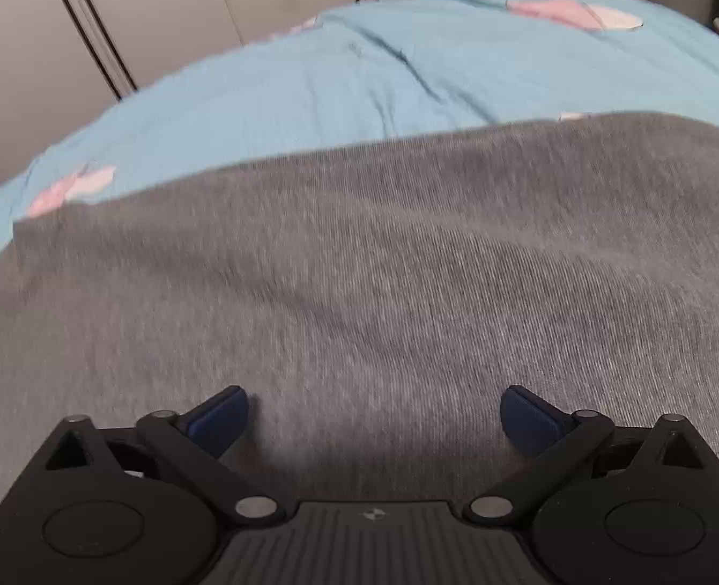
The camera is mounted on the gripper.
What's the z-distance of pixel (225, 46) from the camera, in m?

1.041 m

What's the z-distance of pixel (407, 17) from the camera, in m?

0.392 m

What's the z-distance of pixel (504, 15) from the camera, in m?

0.357 m

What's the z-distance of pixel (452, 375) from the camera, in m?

0.137 m

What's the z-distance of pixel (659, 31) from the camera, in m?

0.292 m

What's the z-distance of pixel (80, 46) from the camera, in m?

0.834 m

